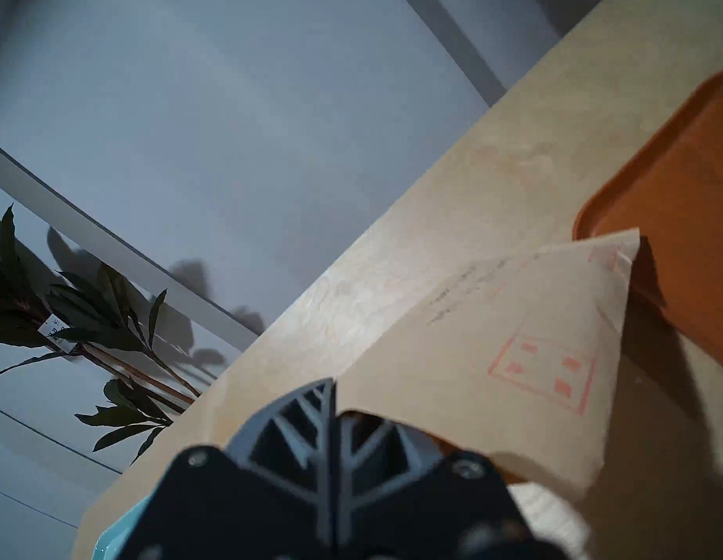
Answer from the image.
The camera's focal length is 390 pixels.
For this image, determine the depth of the surface at 656,44. -> 26.5 cm
Can you tell how far the surface at 30,186 is from the camera? -> 116.1 cm
The surface at 440,223 further away than the surface at 130,317? -> no
the camera and the surface at 10,54 more than 50 cm apart? -> yes
